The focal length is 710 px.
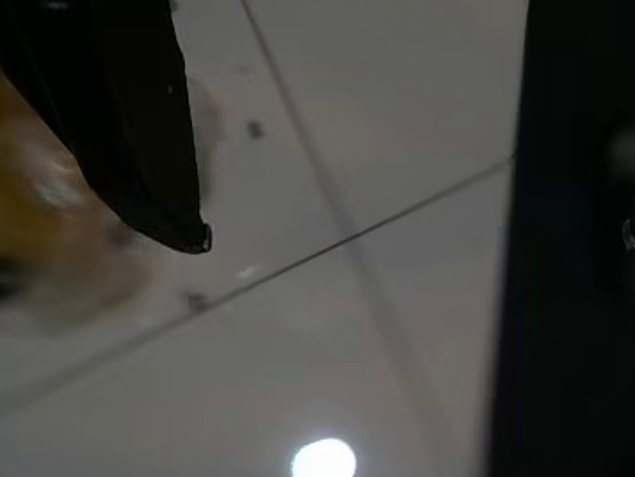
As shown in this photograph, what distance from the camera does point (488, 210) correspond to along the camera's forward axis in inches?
26.03

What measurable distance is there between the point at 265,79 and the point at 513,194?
26.9 centimetres

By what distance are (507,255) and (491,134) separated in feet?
0.388

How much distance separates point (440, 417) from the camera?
2.134ft

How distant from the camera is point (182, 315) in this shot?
2.357 feet

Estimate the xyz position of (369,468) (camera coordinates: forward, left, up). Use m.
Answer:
(0.669, -0.050, -0.224)

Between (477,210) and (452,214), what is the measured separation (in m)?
0.023

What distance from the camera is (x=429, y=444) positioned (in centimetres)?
65.2

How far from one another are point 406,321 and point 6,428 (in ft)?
1.521

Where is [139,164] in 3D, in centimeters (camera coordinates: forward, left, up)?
(8.9, 2.1, 0.9)

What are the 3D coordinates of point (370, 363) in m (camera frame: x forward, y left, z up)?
(0.670, -0.052, -0.121)

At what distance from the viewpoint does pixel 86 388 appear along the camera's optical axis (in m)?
0.757

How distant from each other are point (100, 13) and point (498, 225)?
608 millimetres

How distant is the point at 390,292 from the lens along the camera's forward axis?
2.207ft

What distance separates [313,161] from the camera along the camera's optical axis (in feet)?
2.318

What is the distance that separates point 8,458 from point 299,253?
40.9cm

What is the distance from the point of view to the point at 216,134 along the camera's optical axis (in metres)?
0.729

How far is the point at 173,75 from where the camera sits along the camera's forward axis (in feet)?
0.318
